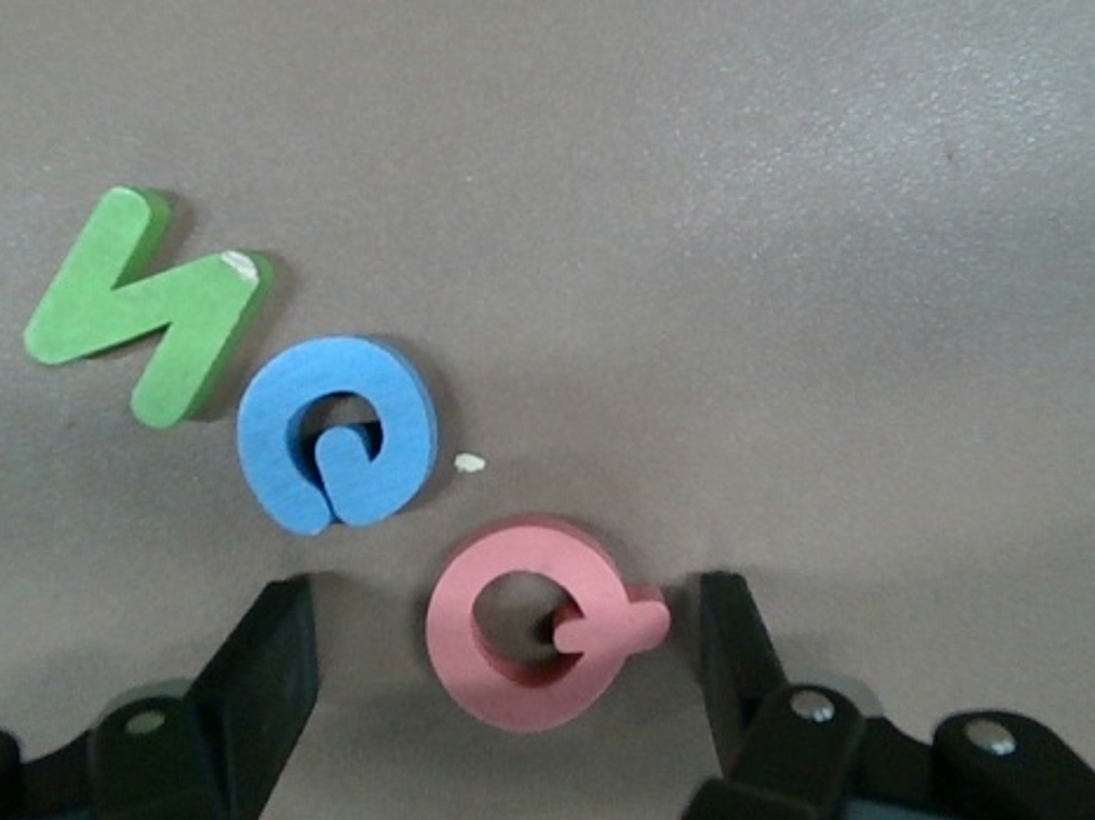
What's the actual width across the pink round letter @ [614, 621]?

0.033 metres.

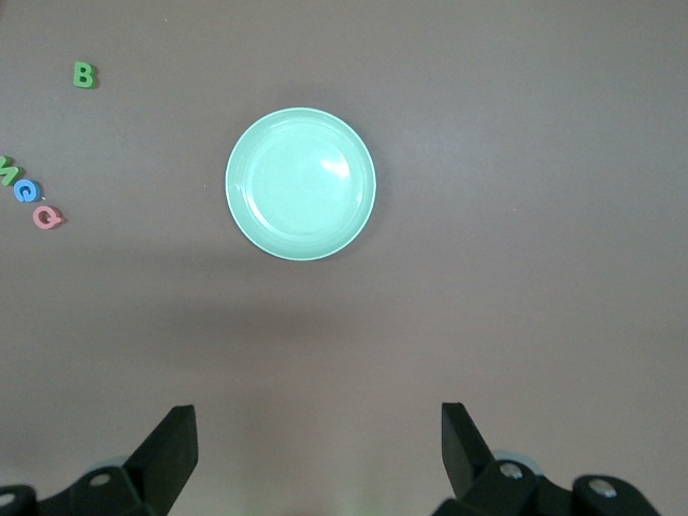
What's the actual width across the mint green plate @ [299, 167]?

0.197 metres.

